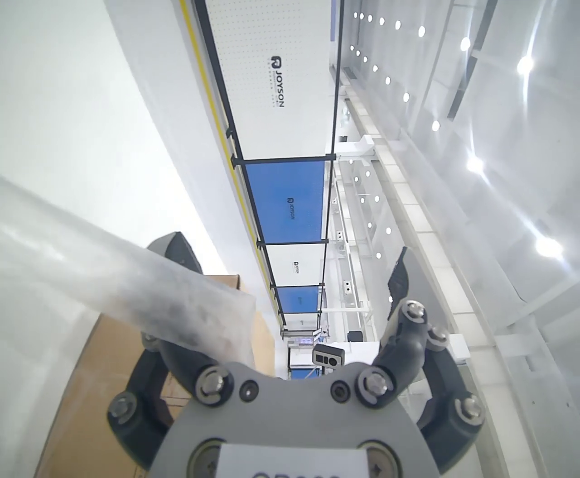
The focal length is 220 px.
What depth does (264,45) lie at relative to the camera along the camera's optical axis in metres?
1.671

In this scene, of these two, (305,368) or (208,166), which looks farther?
(305,368)

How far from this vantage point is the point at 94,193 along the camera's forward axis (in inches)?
9.58

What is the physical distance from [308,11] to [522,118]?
163.09 inches

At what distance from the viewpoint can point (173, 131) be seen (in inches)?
54.26

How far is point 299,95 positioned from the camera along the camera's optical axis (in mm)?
1934

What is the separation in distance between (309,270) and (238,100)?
279.3 centimetres

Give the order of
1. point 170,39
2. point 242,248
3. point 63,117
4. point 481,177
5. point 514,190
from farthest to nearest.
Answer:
point 481,177 → point 514,190 → point 242,248 → point 170,39 → point 63,117

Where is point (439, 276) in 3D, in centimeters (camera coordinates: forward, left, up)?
(485.1, -325.9, -86.5)

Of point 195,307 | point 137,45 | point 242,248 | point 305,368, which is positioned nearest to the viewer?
point 195,307

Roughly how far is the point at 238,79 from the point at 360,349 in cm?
591.8

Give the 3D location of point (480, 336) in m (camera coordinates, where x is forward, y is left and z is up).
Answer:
(4.218, -3.786, -2.014)

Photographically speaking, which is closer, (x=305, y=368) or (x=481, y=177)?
(x=481, y=177)

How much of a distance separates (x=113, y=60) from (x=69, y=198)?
19.6cm

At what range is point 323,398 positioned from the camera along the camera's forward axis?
0.185 ft

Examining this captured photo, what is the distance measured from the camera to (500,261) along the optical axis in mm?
4000

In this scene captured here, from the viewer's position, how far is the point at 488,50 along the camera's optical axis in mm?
3561

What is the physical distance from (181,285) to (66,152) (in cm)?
26.2

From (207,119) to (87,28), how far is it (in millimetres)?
1864

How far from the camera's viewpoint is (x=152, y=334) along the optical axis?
0.231ft

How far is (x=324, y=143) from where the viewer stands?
2.251m

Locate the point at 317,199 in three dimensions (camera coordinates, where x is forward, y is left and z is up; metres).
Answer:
(2.783, -0.273, 0.503)
